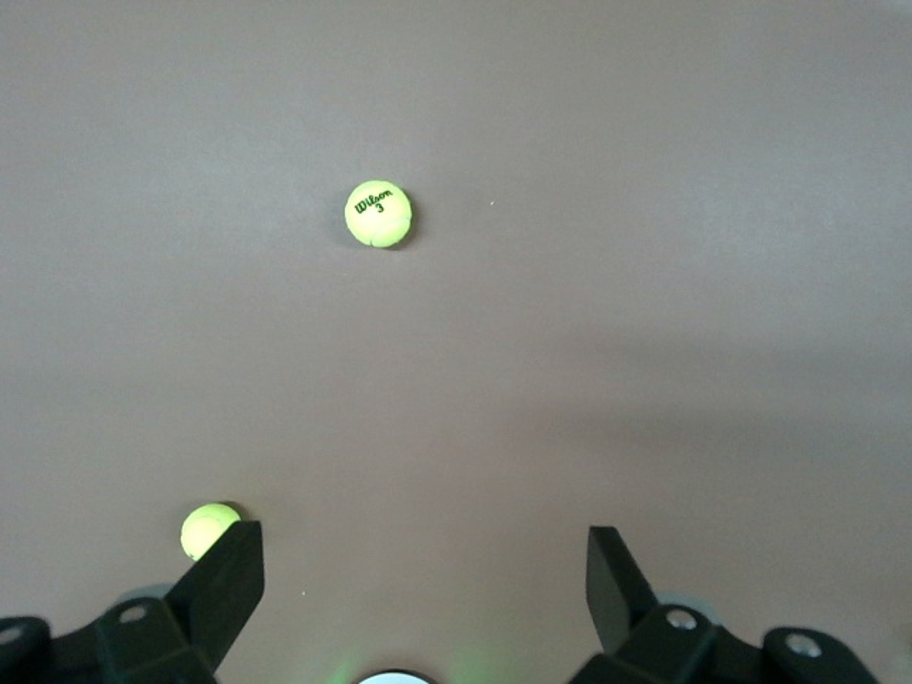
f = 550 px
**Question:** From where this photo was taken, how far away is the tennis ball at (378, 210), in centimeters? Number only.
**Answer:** 56.1

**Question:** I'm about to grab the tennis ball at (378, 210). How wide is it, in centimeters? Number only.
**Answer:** 6.7

